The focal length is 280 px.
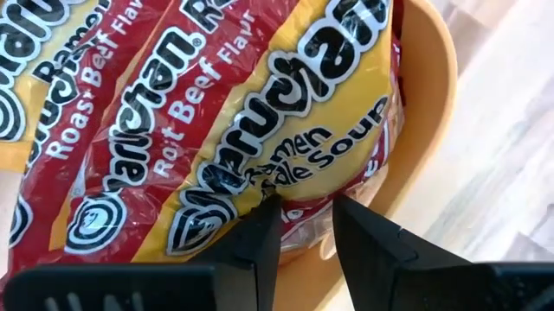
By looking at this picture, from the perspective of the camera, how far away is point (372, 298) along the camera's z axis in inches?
2.78

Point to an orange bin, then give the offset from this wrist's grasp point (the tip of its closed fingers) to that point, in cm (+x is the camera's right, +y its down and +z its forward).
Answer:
[428,113], offset (4.4, -3.5, -0.8)

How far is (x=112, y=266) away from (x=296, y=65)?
0.056 meters

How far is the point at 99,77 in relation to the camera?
8.3 centimetres

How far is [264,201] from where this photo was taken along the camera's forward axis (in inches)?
3.73

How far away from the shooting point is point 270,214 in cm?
8.4

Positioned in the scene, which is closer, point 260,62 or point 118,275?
point 118,275

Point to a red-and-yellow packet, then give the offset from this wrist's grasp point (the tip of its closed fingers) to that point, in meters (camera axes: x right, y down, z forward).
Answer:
(286, 139), offset (-0.008, -0.024, -0.031)

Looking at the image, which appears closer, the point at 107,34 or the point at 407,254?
the point at 407,254

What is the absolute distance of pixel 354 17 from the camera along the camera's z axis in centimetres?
6.5

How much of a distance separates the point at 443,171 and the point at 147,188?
0.548ft

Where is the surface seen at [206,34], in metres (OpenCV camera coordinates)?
(-0.018, -0.030, 0.069)

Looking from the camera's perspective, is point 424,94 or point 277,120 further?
point 424,94

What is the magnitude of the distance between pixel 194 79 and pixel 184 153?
0.021 meters

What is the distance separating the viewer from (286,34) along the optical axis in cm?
6.6

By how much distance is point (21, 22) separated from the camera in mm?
90

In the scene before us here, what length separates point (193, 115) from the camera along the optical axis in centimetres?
7.4

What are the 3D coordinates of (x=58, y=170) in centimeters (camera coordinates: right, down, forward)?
(-6.8, 0.4, 8.6)

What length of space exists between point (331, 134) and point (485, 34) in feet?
0.488
